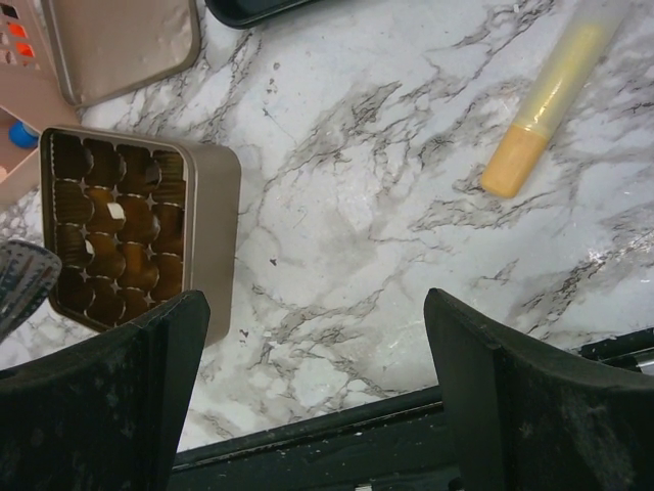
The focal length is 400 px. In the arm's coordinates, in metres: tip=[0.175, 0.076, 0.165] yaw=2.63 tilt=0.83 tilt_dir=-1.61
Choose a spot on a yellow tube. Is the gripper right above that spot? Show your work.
Yellow tube: pixel (589, 33)
Going straight down, the gripper lands at: (419, 245)
Offset right in the image ≈ 0.094 m
Offset up in the image ≈ 0.123 m
Image right, in the arm's axes = (cos(yaw), sin(yaw)) = (cos(2.63), sin(2.63)) = (-0.872, 0.490)
Image up, in the arm's axes = (-sin(yaw), cos(yaw)) = (-0.490, -0.872)
Move = offset right × image right + offset up × image up = 0.094 × (-0.872, 0.490) + 0.123 × (-0.490, -0.872) = (-0.142, -0.061) m
New position = tip + move = (0.175, 0.076) + (-0.142, -0.061) = (0.033, 0.015) m
Length of the move = √((-0.142)² + (-0.061)²) = 0.155 m
Lined up (within 0.02 m)? 0.155 ≥ 0.02, so no
